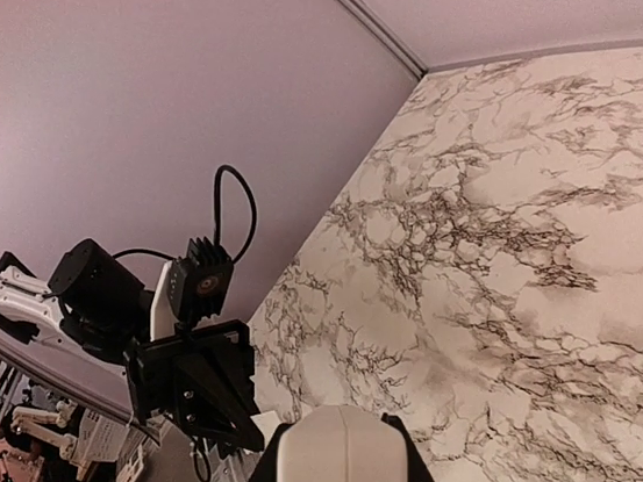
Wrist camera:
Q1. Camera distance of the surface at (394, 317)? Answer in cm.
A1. 45.7cm, roughly.

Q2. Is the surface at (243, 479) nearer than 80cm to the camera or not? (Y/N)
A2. Y.

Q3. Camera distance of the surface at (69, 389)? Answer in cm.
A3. Looks like 71.7cm.

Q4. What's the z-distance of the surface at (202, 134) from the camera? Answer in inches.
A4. Approximately 28.4in.

